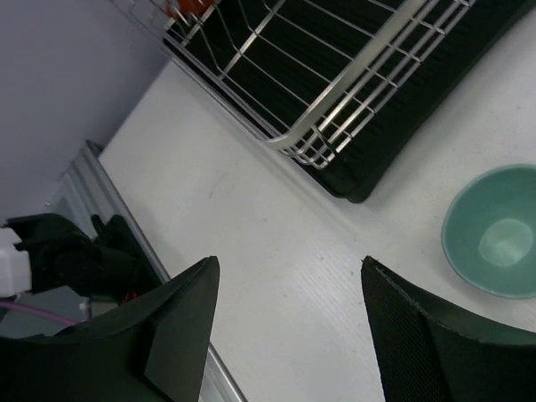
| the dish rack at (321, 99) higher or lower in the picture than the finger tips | higher |
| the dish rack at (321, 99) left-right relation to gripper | right |
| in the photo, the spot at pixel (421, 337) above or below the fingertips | below |
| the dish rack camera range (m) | 0.23 |
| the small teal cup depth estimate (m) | 0.28 |
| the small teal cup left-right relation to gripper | right |
